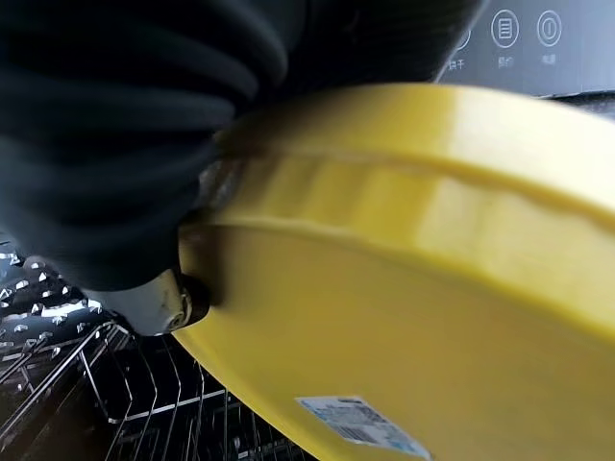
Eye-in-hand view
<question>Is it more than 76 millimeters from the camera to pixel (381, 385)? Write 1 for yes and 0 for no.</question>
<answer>1</answer>
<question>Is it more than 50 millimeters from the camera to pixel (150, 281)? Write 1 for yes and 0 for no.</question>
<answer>1</answer>
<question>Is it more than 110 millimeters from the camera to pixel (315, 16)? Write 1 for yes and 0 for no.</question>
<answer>0</answer>
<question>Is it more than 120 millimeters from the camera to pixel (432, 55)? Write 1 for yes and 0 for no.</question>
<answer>0</answer>
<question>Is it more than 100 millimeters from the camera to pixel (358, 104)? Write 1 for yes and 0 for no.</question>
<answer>0</answer>
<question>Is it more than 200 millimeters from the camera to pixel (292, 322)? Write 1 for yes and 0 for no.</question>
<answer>0</answer>
